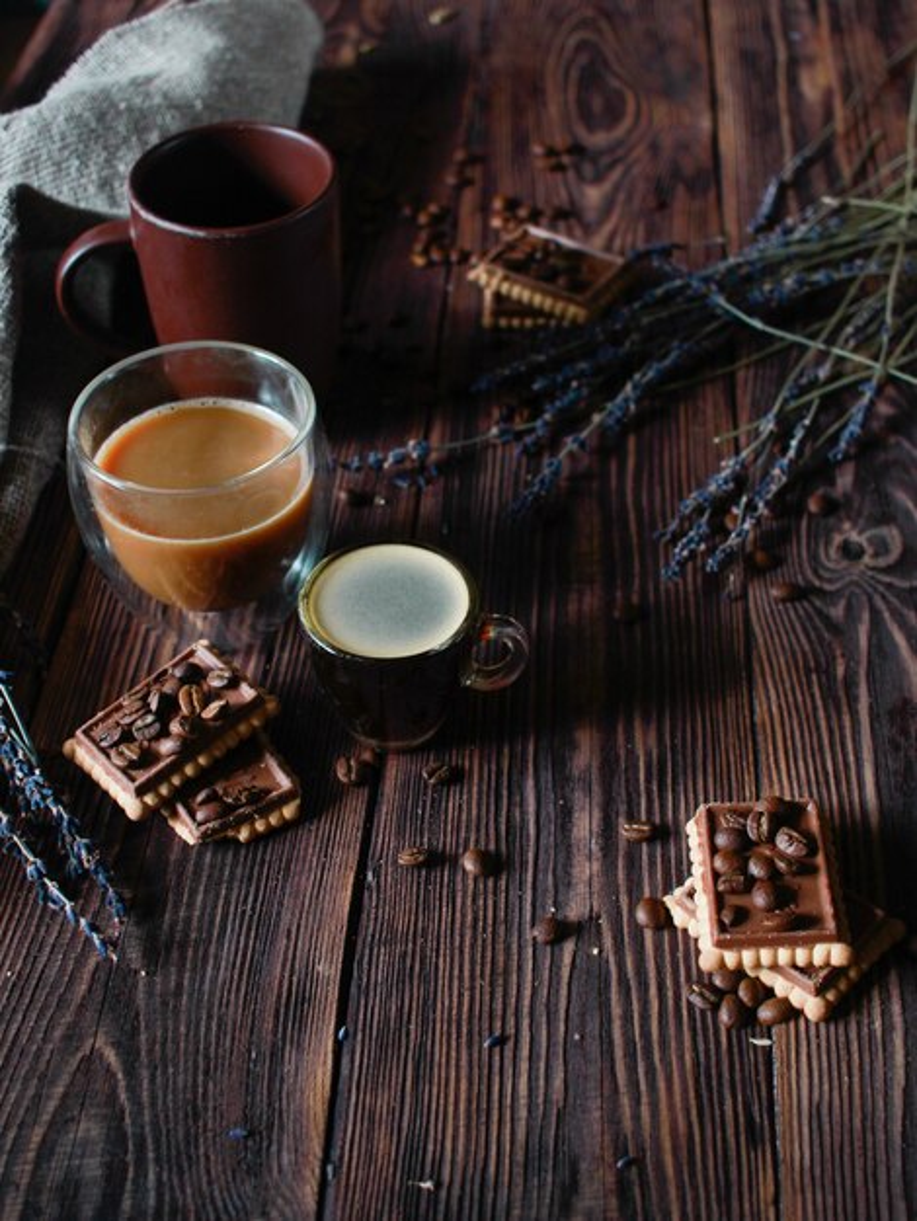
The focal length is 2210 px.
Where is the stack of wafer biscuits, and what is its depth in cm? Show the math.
Pixel: (777, 904)
Edges: (695, 814), (853, 985)
Apparent size = √((853 - 695)² + (985 - 814)²) = 233 px
Physical size ≈ 6.8 cm
Distance = focal length × physical size / apparent size = 2210 × 6.8 / 233 = 64.5 cm
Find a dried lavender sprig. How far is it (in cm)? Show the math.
Pixel: (609, 418)
Edges: (510, 512), (705, 336)
Apparent size = √((705 - 510)² + (512 - 336)²) = 263 px
Physical size ≈ 9.5 cm
Distance = focal length × physical size / apparent size = 2210 × 9.5 / 263 = 79.8 cm
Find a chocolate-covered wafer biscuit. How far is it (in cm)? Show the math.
Pixel: (810, 980)
Edges: (676, 927), (873, 964)
Apparent size = √((873 - 676)² + (964 - 927)²) = 200 px
Physical size ≈ 5.8 cm
Distance = focal length × physical size / apparent size = 2210 × 5.8 / 200 = 64.1 cm
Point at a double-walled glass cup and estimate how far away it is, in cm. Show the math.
Pixel: (199, 484)
Edges: (172, 348), (231, 636)
Apparent size = √((231 - 172)² + (636 - 348)²) = 294 px
Physical size ≈ 9.8 cm
Distance = focal length × physical size / apparent size = 2210 × 9.8 / 294 = 73.7 cm
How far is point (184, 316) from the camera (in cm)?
77.1
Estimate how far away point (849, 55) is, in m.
0.992
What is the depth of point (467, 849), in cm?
68.0
